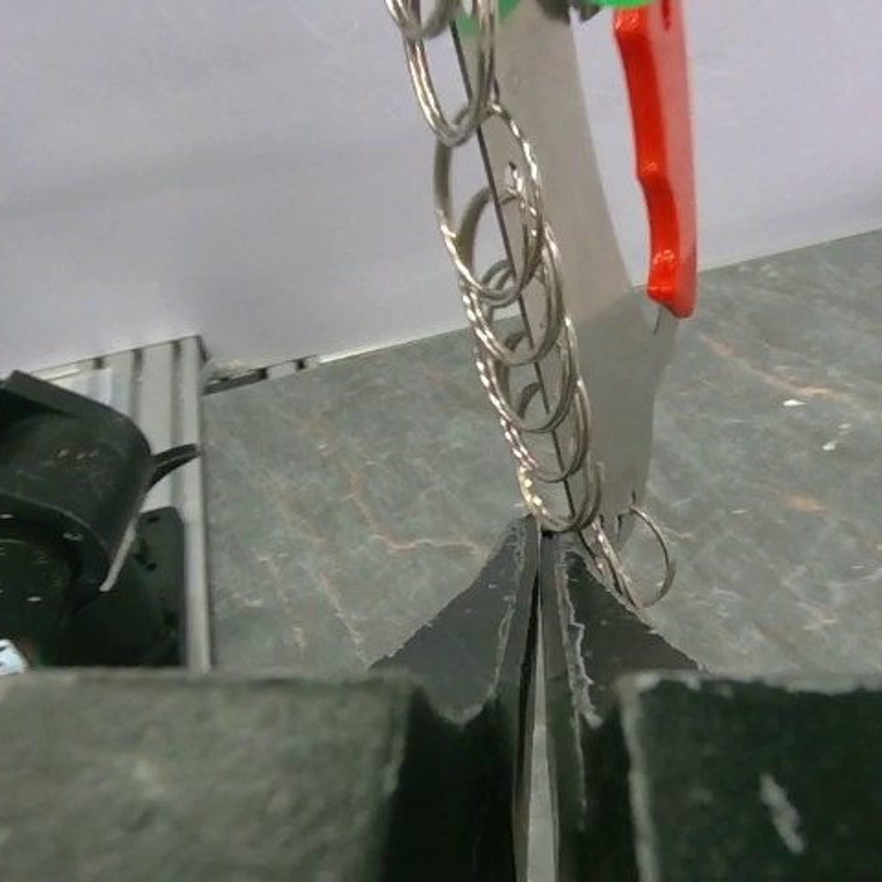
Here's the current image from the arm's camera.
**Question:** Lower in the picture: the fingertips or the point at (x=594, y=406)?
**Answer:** The fingertips are lower in the picture.

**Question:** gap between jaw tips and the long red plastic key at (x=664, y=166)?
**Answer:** About 6.9 centimetres from the long red plastic key at (x=664, y=166).

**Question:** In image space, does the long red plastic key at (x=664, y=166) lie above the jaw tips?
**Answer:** Yes.

